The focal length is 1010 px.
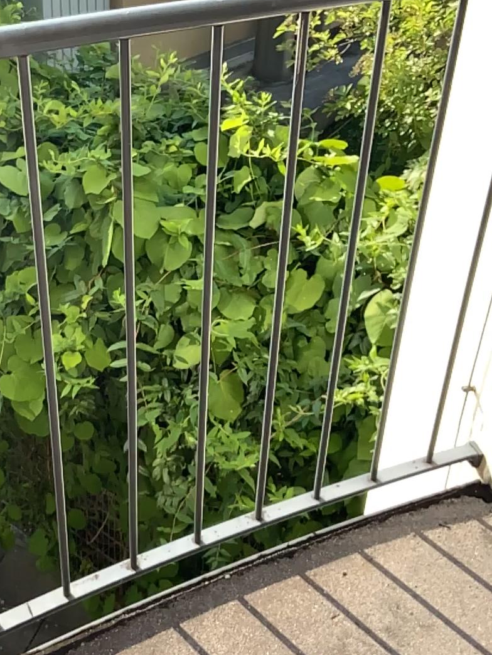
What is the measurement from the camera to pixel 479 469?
6.76 feet

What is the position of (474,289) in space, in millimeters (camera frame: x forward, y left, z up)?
(2027, -455, 74)

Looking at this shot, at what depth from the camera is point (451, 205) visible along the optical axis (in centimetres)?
211

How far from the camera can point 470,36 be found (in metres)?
2.00

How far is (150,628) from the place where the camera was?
5.56 feet

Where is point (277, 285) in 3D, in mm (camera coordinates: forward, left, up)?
(2103, -64, 87)

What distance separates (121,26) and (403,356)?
1.35 meters

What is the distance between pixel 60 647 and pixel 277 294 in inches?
33.8

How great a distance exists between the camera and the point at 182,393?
4.05 meters

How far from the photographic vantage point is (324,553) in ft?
6.09

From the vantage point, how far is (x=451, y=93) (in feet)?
6.84

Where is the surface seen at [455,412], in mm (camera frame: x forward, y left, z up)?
(2163, -447, -182)

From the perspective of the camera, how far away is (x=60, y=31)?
115cm

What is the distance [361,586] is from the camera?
1.81 metres
